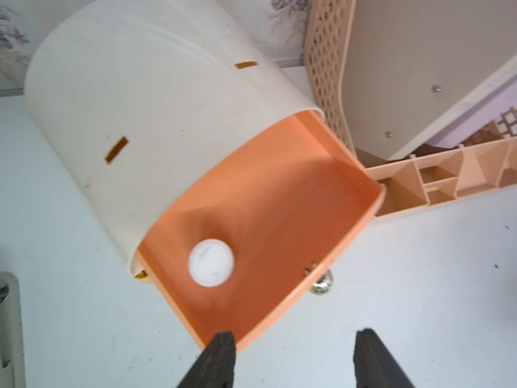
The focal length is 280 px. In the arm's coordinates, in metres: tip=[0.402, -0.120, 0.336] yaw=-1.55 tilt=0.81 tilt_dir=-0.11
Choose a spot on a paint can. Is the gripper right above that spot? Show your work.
Paint can: pixel (210, 262)
Where the gripper would land: (279, 317)
Gap right in the image ≈ -0.050 m
Gap up in the image ≈ 0.033 m
Image right, in the arm's axes = (cos(yaw), sin(yaw)) = (cos(-1.55), sin(-1.55)) = (0.021, -1.000)
Image up, in the arm's axes = (-sin(yaw), cos(yaw)) = (1.000, 0.021)
Move = gap right · image right + gap up · image up = -0.050 · (0.021, -1.000) + 0.033 · (1.000, 0.021) = (0.032, 0.051) m
Target = tip + move = (0.402, -0.120) + (0.032, 0.051) = (0.434, -0.069) m
Distance to move = √(0.032² + 0.051²) = 0.060 m
Lined up (within 0.02 m)? 0.060 ≥ 0.02, so no
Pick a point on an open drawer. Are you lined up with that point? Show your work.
Open drawer: pixel (291, 199)
Where the gripper would land: (279, 317)
Gap right in the image ≈ 0.013 m
Gap up in the image ≈ 0.091 m
Image right, in the arm's axes = (cos(yaw), sin(yaw)) = (cos(-1.55), sin(-1.55)) = (0.021, -1.000)
Image up, in the arm's axes = (-sin(yaw), cos(yaw)) = (1.000, 0.021)
Move = gap right · image right + gap up · image up = 0.013 · (0.021, -1.000) + 0.091 · (1.000, 0.021) = (0.091, -0.011) m
Target = tip + move = (0.402, -0.120) + (0.091, -0.011) = (0.493, -0.131) m
Distance to move = √(0.091² + (-0.011)²) = 0.092 m
Lined up (within 0.02 m)? 0.092 ≥ 0.02, so no
